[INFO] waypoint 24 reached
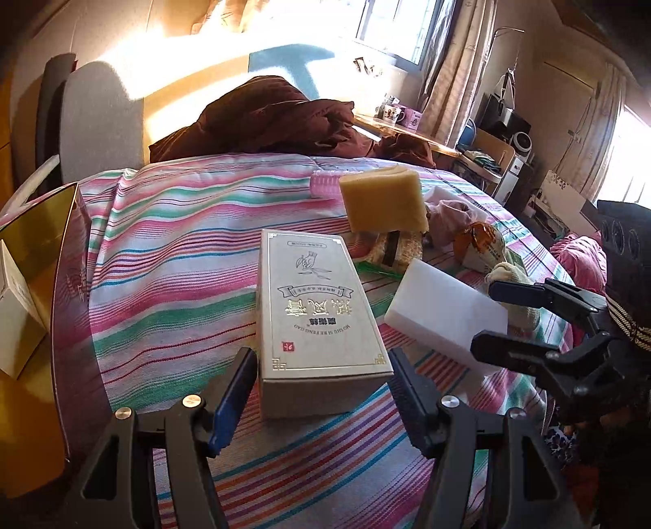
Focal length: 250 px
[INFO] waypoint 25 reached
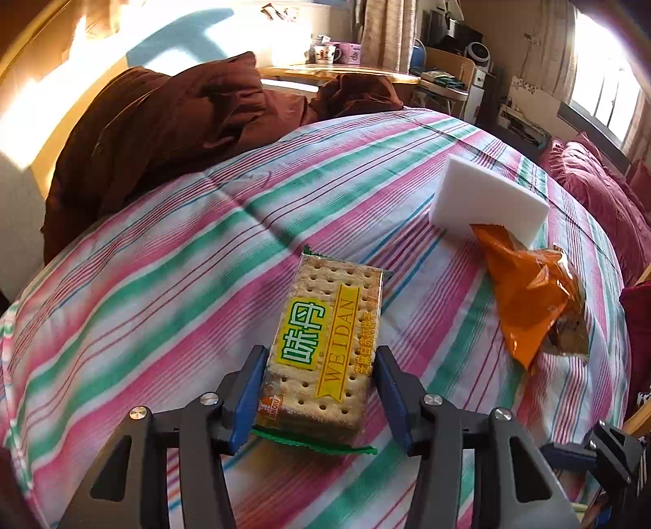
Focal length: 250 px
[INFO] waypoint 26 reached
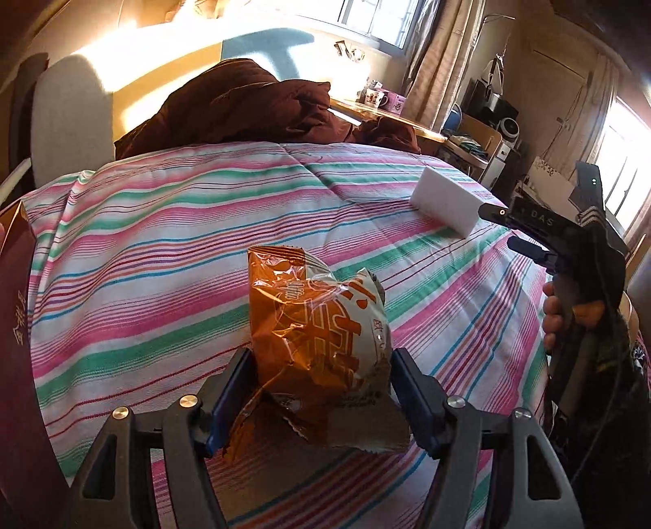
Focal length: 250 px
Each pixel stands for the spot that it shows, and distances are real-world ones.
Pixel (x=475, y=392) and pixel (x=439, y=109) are 68 inches apart.
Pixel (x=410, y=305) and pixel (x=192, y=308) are 6 inches apart.
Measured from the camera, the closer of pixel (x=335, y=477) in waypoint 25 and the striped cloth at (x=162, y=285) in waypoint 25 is pixel (x=335, y=477) in waypoint 25.
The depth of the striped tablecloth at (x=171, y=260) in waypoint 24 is 6 inches.
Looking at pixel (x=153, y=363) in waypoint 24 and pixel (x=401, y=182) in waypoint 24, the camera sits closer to pixel (x=153, y=363) in waypoint 24.
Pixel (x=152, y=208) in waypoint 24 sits 8 inches from the camera.
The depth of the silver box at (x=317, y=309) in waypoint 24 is 4 inches.
